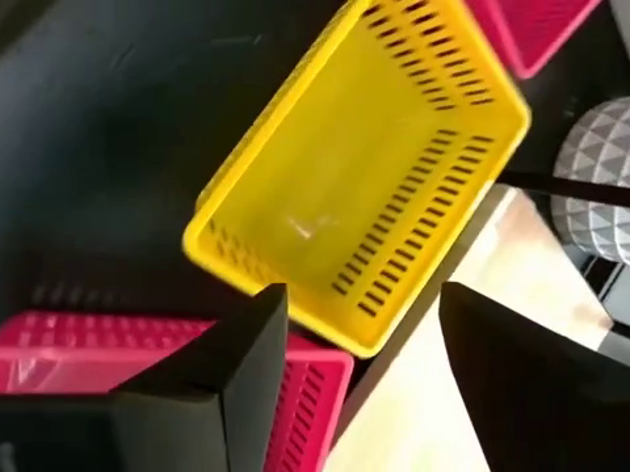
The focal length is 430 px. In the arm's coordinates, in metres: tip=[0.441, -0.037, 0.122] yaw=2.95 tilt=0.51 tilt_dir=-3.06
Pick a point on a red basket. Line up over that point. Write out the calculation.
Red basket: pixel (55, 353)
Going straight down, the gripper lands at: (239, 223)
Error right in the image ≈ -0.080 m
Error up in the image ≈ -0.033 m
Image right, in the arm's axes = (cos(yaw), sin(yaw)) = (cos(2.95), sin(2.95)) = (-0.982, 0.190)
Image up, in the arm's axes = (-sin(yaw), cos(yaw)) = (-0.190, -0.982)
Move = error right × image right + error up × image up = -0.080 × (-0.982, 0.190) + (-0.033) × (-0.190, -0.982) = (0.085, 0.017) m
New position = tip + move = (0.441, -0.037) + (0.085, 0.017) = (0.526, -0.020) m
Length of the move = √(0.085² + 0.017²) = 0.087 m
Lined up before moving (within 0.02 m)? 0.087 ≥ 0.02, so no
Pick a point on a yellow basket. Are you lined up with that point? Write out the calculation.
Yellow basket: pixel (341, 196)
Going straight down, the gripper lands at: (239, 223)
Error right in the image ≈ 0.058 m
Error up in the image ≈ 0.010 m
Image right, in the arm's axes = (cos(yaw), sin(yaw)) = (cos(2.95), sin(2.95)) = (-0.982, 0.190)
Image up, in the arm's axes = (-sin(yaw), cos(yaw)) = (-0.190, -0.982)
Move = error right × image right + error up × image up = 0.058 × (-0.982, 0.190) + 0.010 × (-0.190, -0.982) = (-0.059, 0.001) m
New position = tip + move = (0.441, -0.037) + (-0.059, 0.001) = (0.382, -0.036) m
Length of the move = √((-0.059)² + 0.001²) = 0.059 m
Lined up (within 0.02 m)? 0.059 ≥ 0.02, so no
